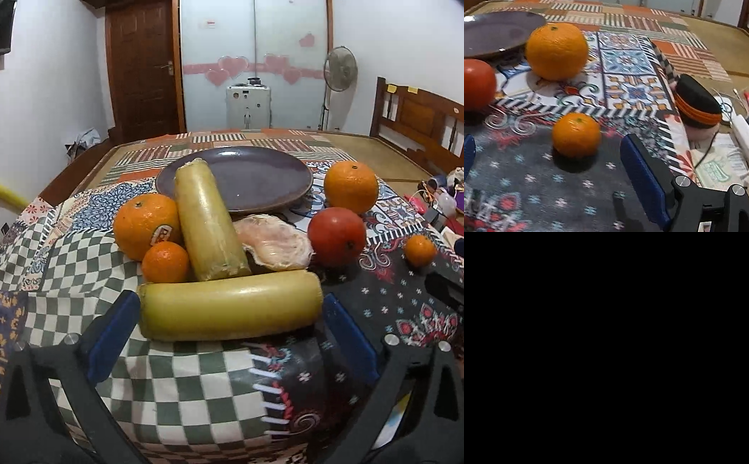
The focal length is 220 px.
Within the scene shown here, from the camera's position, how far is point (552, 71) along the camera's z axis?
0.203 m

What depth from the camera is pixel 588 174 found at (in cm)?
14.8

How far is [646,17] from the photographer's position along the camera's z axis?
1.091 m

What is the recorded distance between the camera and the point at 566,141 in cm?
14.0

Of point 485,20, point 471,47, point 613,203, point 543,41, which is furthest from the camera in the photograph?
point 485,20

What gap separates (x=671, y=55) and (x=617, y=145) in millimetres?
673

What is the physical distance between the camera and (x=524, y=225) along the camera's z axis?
10.8 cm

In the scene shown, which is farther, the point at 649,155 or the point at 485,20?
the point at 485,20

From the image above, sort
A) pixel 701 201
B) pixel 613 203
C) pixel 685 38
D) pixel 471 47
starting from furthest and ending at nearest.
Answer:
pixel 685 38 > pixel 471 47 > pixel 613 203 > pixel 701 201

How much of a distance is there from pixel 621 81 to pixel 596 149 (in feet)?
0.330

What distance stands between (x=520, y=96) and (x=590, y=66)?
97 millimetres

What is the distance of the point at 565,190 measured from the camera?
0.135 meters

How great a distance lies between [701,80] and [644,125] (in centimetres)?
55.2

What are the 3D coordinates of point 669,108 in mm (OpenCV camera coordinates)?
(63, -5, 211)

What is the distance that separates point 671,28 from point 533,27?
89.1 centimetres

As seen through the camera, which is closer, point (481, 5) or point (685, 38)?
point (685, 38)

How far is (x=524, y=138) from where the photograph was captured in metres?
0.159

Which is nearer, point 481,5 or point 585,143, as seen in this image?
point 585,143

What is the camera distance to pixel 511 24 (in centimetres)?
31.2

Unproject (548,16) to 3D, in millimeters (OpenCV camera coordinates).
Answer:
(-270, -485, 943)

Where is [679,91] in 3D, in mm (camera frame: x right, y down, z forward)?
(154, -45, 431)

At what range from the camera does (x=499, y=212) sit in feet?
0.362

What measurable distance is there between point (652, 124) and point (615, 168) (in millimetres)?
59
